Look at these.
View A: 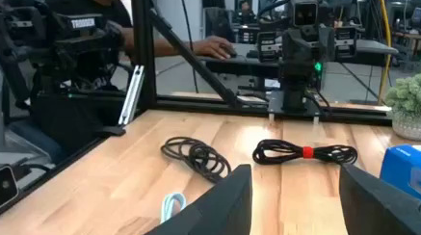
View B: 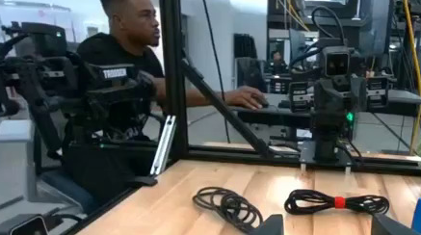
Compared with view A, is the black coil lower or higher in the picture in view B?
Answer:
lower
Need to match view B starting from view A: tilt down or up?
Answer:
up
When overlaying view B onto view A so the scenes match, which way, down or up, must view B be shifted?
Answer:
up
